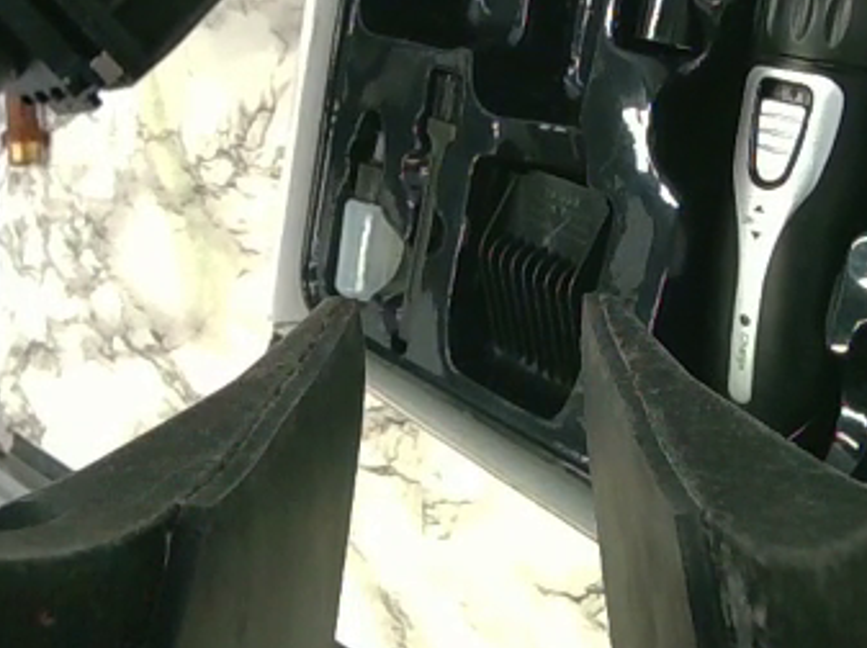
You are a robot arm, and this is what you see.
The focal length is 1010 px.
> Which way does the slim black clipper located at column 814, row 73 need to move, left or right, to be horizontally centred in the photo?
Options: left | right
left
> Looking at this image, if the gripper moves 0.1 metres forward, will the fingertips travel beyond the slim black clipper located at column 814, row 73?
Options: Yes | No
Yes
